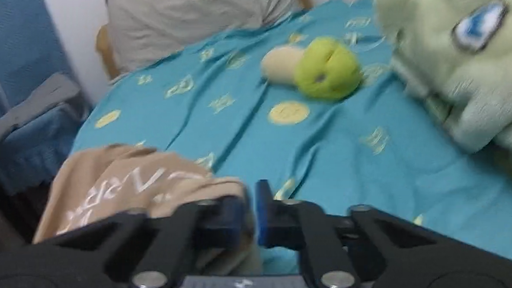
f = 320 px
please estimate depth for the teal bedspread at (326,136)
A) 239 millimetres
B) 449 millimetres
B

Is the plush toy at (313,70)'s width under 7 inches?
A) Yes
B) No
A

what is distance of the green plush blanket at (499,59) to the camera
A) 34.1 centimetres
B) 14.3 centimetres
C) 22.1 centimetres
C

